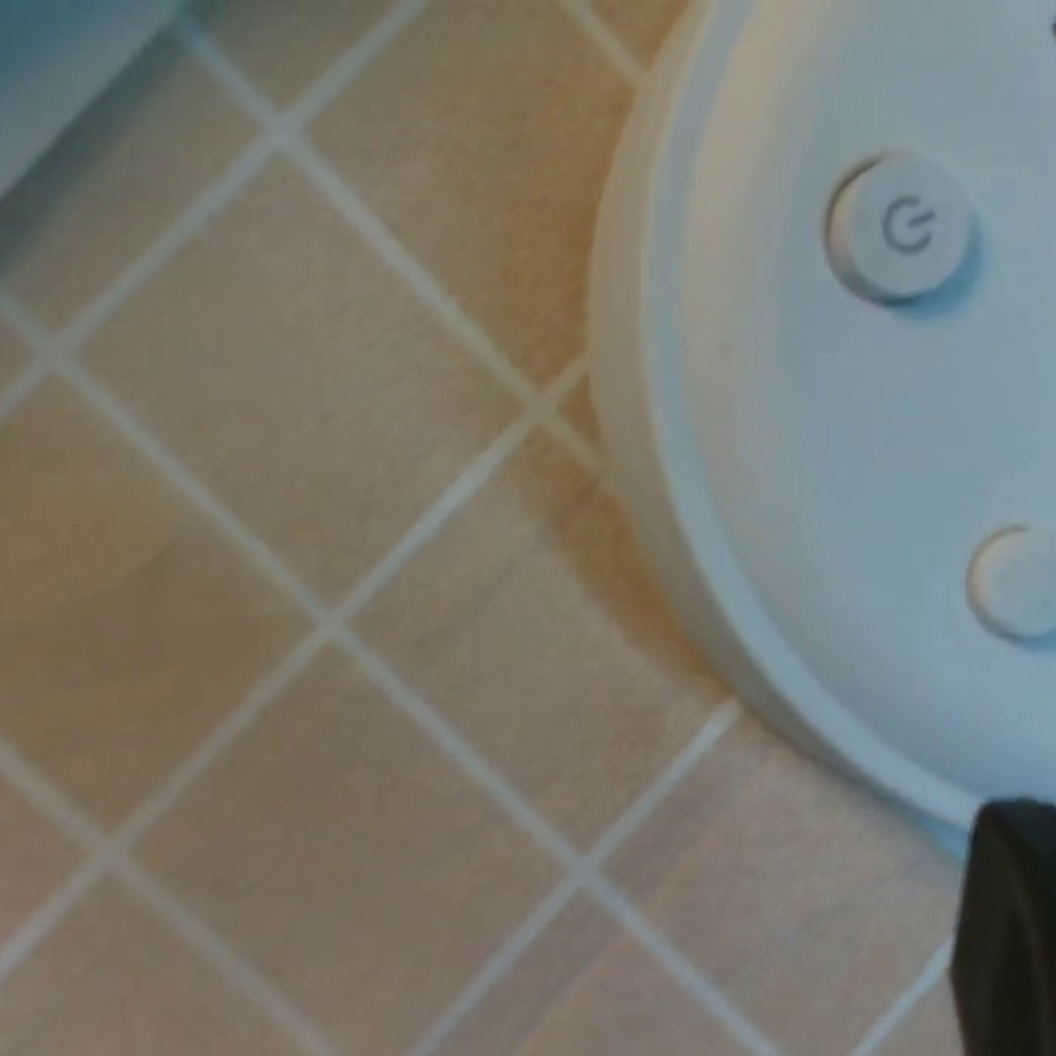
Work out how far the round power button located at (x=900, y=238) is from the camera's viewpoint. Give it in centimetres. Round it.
approximately 15 cm
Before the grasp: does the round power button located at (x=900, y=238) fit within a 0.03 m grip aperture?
yep
